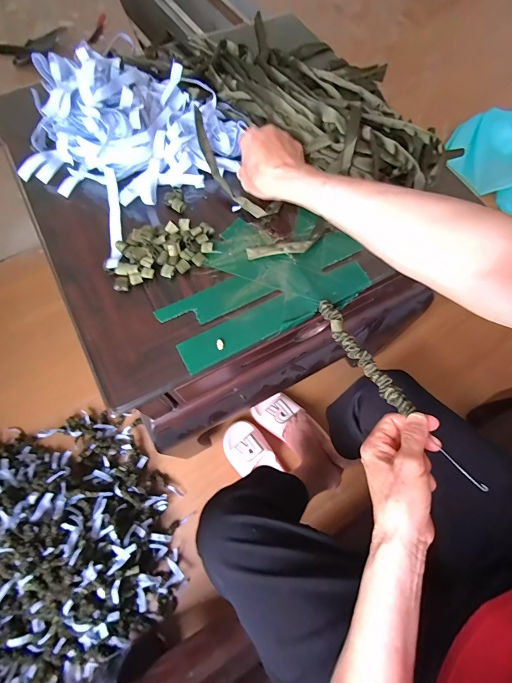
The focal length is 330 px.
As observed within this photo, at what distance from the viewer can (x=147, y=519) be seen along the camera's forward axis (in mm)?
798

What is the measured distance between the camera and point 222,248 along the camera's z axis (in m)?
0.42

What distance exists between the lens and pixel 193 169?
453mm

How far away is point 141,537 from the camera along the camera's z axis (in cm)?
75.0

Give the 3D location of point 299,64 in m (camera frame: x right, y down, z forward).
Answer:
(0.068, -0.435, 0.515)

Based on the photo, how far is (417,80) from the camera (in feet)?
5.26

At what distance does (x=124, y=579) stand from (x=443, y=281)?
831mm

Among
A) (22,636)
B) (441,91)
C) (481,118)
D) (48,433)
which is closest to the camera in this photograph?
(22,636)

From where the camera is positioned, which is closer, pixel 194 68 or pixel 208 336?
pixel 208 336

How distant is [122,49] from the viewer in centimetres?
50.5

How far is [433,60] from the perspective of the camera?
1.59 m

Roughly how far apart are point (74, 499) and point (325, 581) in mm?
623

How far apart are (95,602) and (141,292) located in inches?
26.81

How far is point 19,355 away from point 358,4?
7.000 feet

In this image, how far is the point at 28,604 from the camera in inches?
25.77

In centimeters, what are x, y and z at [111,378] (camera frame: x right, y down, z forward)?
(-15.9, 4.0, 36.0)

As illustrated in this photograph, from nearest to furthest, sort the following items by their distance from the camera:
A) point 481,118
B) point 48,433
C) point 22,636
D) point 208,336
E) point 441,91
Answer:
point 208,336 → point 22,636 → point 48,433 → point 481,118 → point 441,91

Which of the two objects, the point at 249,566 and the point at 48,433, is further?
the point at 48,433

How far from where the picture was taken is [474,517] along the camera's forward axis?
427 mm

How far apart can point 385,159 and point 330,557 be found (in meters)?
0.52

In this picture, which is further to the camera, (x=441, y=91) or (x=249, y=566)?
(x=441, y=91)

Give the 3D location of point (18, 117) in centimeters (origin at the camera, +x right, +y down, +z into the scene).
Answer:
(-35.4, -33.3, 48.8)

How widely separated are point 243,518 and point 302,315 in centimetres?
27.3
